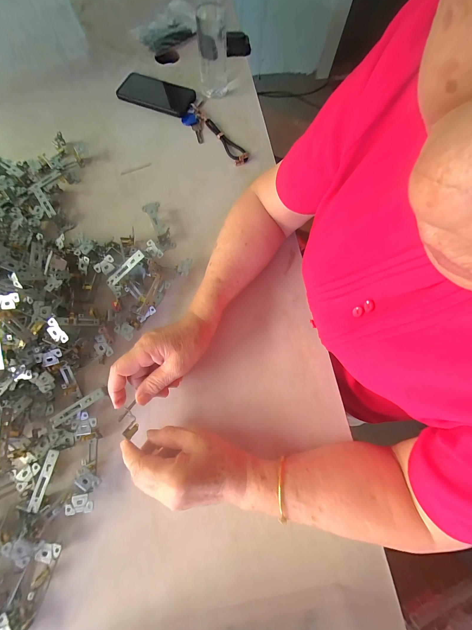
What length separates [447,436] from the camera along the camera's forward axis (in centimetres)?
23.1

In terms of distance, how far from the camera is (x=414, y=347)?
0.21 m

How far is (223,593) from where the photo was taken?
0.962ft

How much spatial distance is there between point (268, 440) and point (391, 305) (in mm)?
234

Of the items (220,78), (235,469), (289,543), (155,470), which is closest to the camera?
(155,470)

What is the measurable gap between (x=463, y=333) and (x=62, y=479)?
1.555 ft

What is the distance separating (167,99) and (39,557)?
2.625 feet

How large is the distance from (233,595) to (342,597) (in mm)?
132

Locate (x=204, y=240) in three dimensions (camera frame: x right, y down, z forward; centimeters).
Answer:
(-5.7, -13.3, 42.2)

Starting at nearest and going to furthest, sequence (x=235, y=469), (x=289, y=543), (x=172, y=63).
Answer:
(x=235, y=469), (x=289, y=543), (x=172, y=63)

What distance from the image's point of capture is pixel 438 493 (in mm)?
232

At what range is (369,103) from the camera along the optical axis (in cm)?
19.6

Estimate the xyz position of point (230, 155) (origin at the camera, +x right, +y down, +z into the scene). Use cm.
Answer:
(-1.2, -32.8, 48.4)

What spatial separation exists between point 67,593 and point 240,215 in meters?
0.53

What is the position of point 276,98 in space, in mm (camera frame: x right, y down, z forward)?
(289, -1557, 1676)

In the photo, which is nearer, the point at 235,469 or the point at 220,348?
the point at 235,469

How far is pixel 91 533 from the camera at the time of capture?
0.997ft

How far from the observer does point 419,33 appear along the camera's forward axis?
0.517 feet

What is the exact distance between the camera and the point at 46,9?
43.3 centimetres

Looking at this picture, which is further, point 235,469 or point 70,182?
point 70,182

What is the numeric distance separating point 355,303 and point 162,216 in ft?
1.18

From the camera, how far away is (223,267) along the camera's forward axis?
0.34m

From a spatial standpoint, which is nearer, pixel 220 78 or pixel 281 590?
pixel 281 590
